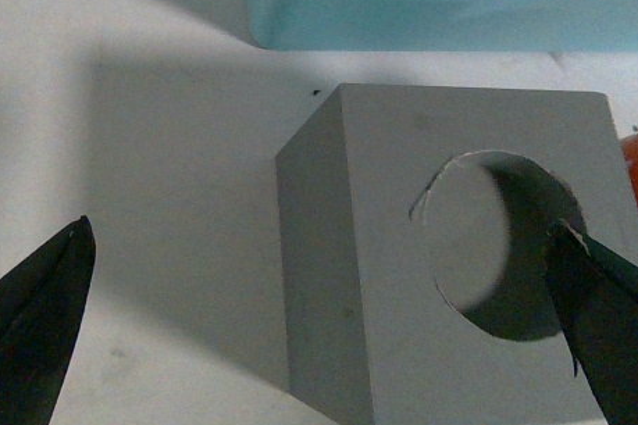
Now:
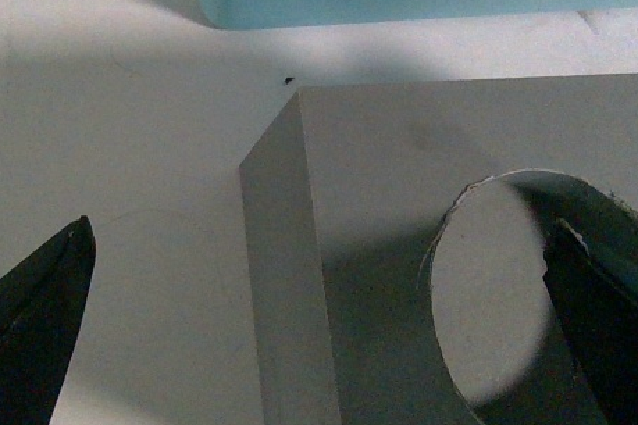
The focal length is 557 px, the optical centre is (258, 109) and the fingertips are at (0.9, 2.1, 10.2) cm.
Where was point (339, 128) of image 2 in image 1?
[367, 112]
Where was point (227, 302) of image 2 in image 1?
[261, 258]
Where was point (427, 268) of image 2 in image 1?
[422, 213]
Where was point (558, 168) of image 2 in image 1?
[516, 151]
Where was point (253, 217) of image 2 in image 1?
[287, 187]
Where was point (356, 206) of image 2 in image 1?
[376, 165]
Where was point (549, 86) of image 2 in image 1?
[513, 96]
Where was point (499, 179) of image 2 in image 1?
[474, 155]
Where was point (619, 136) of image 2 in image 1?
[560, 133]
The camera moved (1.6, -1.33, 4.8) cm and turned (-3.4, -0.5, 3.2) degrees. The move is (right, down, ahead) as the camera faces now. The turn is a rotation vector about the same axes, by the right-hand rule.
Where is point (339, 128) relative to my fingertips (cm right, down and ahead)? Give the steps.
Match in image 1: (367, 112)
Lens distortion: small
Without the rotation = (367, 112) rotated by (3.4, 0.5, -3.2) degrees = (371, 73)
Disparity in y = 73 − 128 = -55 px
Pixels from centre = 73 − 109 = -36 px
Depth = (focal length × move down − pixels from centre × move ahead) / disparity = (557 × (-1.33) − (-36) × 4.8) / (-55) = (-740.81 − (-172.8)) / (-55) = -568.01 / (-55) = 10.3 cm
Right of the camera = (x − centre x) × depth / focal length = (339 − 258) × 10.3 / 557 = 1.5 cm
Down from the camera = (y − centre y) × depth / focal length = (128 − 109) × 10.3 / 557 = 0.4 cm
From the fingertips = (right, down, depth) − fingertips = (1.5, 0.4, 10.3) − (0.9, 2.1, 10.2) = (0.6, -1.7, 0.1) cm
Between the fingers? maybe
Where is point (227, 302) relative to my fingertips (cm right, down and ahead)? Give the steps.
Match in image 1: (261, 258)
Lens distortion: small
Without the rotation = (261, 258) rotated by (3.4, 0.5, -3.2) degrees = (273, 223)
Disparity in y = 223 − 302 = -79 px
Pixels from centre = 223 − 109 = 114 px
Depth = (focal length × move down − pixels from centre × move ahead) / disparity = (557 × (-1.33) − 114 × 4.8) / (-79) = (-740.81 − 547.2) / (-79) = -1288.01 / (-79) = 16.3 cm
Right of the camera = (x − centre x) × depth / focal length = (227 − 258) × 16.3 / 557 = -0.9 cm
Down from the camera = (y − centre y) × depth / focal length = (302 − 109) × 16.3 / 557 = 5.6 cm
From the fingertips = (right, down, depth) − fingertips = (-0.9, 5.6, 16.3) − (0.9, 2.1, 10.2) = (-1.8, 3.5, 6.1) cm
Between the fingers? no
